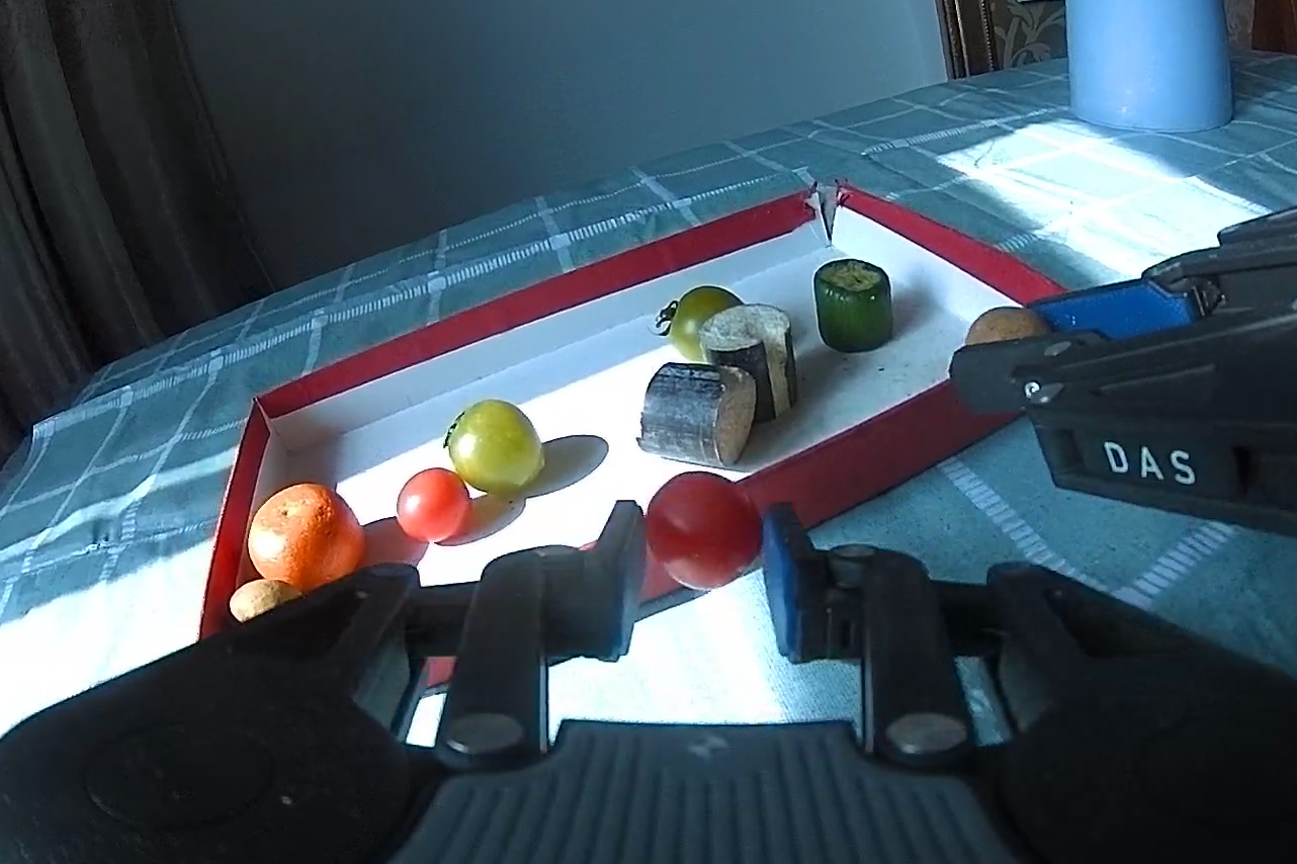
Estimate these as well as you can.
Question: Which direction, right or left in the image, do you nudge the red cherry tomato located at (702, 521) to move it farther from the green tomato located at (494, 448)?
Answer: right

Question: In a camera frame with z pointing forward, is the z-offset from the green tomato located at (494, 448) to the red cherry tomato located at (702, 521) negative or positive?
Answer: negative

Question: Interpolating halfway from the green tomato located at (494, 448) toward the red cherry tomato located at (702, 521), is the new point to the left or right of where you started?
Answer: right

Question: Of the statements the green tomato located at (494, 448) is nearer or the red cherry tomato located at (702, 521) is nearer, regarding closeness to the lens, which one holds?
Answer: the red cherry tomato is nearer

